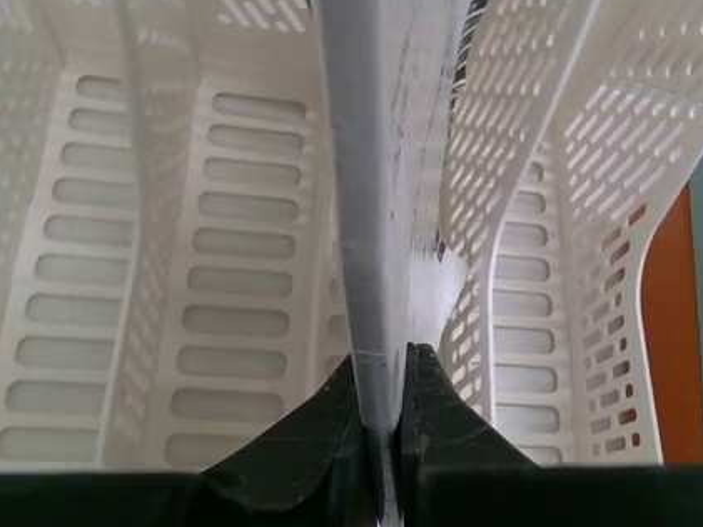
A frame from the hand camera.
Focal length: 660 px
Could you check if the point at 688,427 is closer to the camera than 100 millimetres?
No.
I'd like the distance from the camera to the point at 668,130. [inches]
Around 11.5 inches.
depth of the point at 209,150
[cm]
Around 40.3 centimetres.
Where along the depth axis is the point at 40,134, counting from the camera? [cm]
Around 39.0 centimetres.
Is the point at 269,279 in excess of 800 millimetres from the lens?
No.
